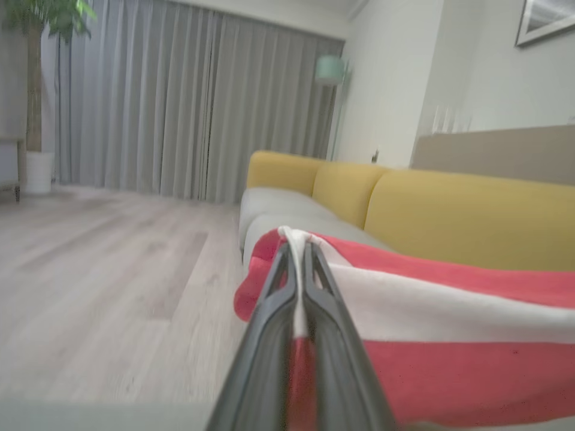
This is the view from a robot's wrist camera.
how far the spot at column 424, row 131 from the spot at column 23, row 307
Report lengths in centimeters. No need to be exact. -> I get 212 cm.
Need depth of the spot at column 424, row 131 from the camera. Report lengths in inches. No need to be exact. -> Roughly 71 in from the viewpoint.
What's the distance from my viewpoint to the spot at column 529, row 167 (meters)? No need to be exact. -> 1.03 m from the camera.
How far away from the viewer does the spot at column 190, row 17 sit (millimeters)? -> Somewhere near 3157 mm.
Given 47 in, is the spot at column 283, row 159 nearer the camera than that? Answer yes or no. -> No.
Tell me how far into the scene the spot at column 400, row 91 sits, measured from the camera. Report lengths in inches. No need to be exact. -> Its depth is about 81 in.
